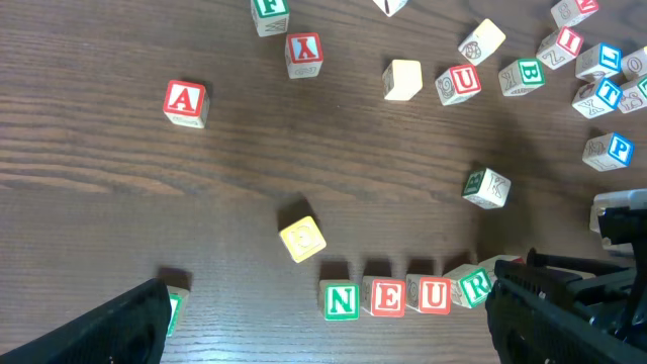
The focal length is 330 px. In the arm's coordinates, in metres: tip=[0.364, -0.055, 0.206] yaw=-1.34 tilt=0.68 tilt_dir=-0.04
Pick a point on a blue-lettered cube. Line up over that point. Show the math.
Blue-lettered cube: at (608, 155)
Going straight down, the gripper lands at: (274, 263)
Offset right in the image ~ 0.355 m
Offset up in the image ~ 0.115 m
Image right, in the arm's axes = (cos(yaw), sin(yaw)) = (cos(-1.34), sin(-1.34)) = (0.229, -0.973)
Image up, in the arm's axes = (-sin(yaw), cos(yaw)) = (0.973, 0.229)
Move = offset right * image right + offset up * image up = 0.355 * (0.229, -0.973) + 0.115 * (0.973, 0.229) = (0.193, -0.319) m
Goal = tip + move = (0.364, -0.055) + (0.193, -0.319) = (0.557, -0.374) m
Length of the move = sqrt(0.193**2 + (-0.319)**2) = 0.373 m
Lined up before moving (within 0.02 m)? 0.373 >= 0.02, so no
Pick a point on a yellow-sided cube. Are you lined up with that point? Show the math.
Yellow-sided cube: at (301, 237)
Going straight down, the gripper lands at: (274, 263)
Offset right in the image ~ 0.019 m
Offset up in the image ~ 0.024 m
Image right, in the arm's axes = (cos(yaw), sin(yaw)) = (cos(-1.34), sin(-1.34)) = (0.229, -0.973)
Image up, in the arm's axes = (-sin(yaw), cos(yaw)) = (0.973, 0.229)
Move = offset right * image right + offset up * image up = 0.019 * (0.229, -0.973) + 0.024 * (0.973, 0.229) = (0.028, -0.013) m
Goal = tip + move = (0.364, -0.055) + (0.028, -0.013) = (0.392, -0.068) m
Length of the move = sqrt(0.028**2 + (-0.013)**2) = 0.031 m
Lined up (within 0.02 m)? 0.031 >= 0.02, so no
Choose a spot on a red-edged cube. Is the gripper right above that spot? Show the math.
Red-edged cube: at (382, 289)
Going straight down, the gripper lands at: (274, 263)
Offset right in the image ~ 0.091 m
Offset up in the image ~ -0.020 m
Image right, in the arm's axes = (cos(yaw), sin(yaw)) = (cos(-1.34), sin(-1.34)) = (0.229, -0.973)
Image up, in the arm's axes = (-sin(yaw), cos(yaw)) = (0.973, 0.229)
Move = offset right * image right + offset up * image up = 0.091 * (0.229, -0.973) + (-0.020) * (0.973, 0.229) = (0.001, -0.093) m
Goal = tip + move = (0.364, -0.055) + (0.001, -0.093) = (0.365, -0.148) m
Length of the move = sqrt(0.001**2 + (-0.093)**2) = 0.093 m
Lined up (within 0.02 m)? 0.093 >= 0.02, so no
